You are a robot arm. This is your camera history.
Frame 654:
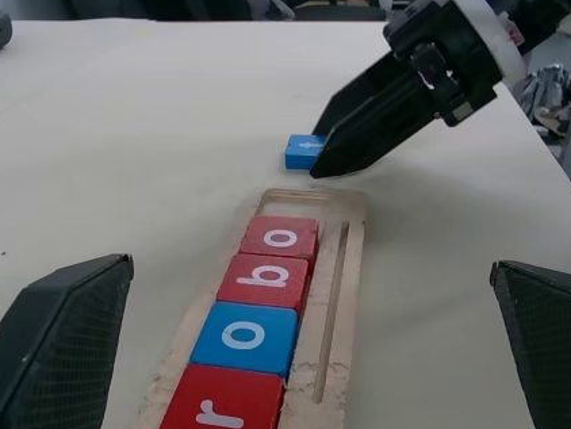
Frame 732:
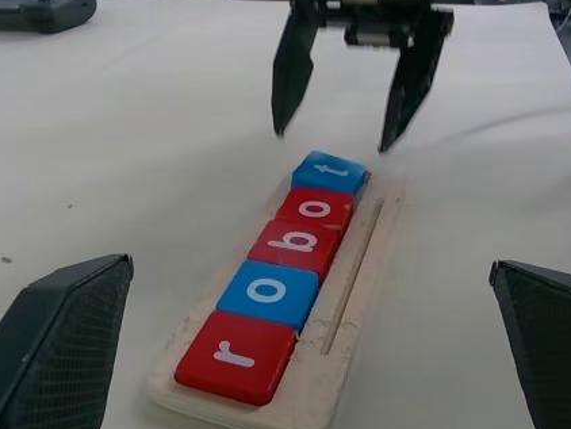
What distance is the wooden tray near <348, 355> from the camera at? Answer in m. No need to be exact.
0.17
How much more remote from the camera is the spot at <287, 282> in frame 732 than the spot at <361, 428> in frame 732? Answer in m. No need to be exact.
0.04
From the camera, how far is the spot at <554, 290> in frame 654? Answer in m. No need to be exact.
0.08
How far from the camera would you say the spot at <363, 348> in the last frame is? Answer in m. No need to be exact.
0.18
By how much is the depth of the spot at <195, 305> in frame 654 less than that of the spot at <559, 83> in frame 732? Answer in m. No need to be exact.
0.20
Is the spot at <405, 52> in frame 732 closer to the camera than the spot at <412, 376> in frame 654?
no
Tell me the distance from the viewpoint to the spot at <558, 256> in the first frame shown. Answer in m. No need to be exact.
0.24
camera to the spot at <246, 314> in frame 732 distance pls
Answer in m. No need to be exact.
0.18
